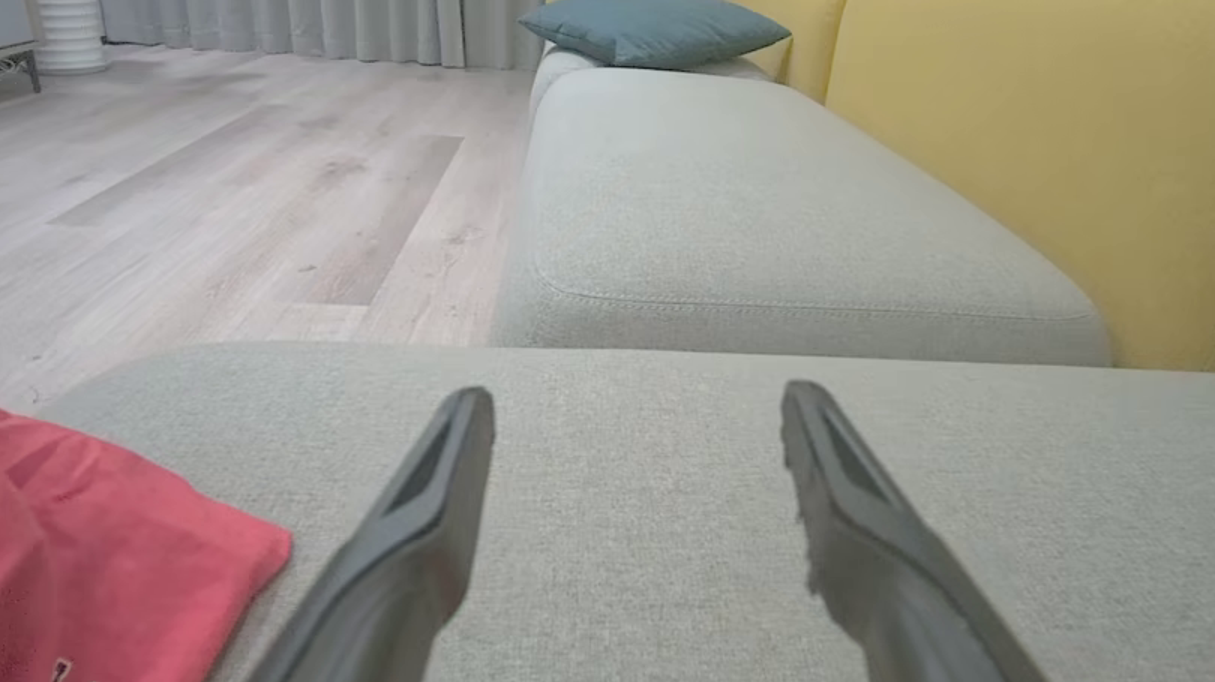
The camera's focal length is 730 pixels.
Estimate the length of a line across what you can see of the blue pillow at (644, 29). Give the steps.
True span ~ 62.3 cm
Endpoints: (528, 29), (786, 29)
Apparent span = 786 - 528 = 258 px
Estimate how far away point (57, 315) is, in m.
1.154
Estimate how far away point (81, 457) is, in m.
0.228
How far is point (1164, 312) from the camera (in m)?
0.662
